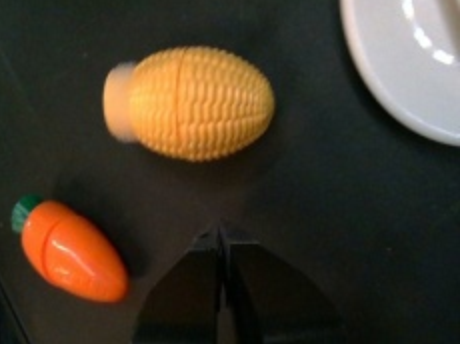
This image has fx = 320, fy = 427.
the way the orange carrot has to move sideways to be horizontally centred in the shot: right.
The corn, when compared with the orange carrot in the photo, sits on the right.
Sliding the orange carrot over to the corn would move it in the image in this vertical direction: up.
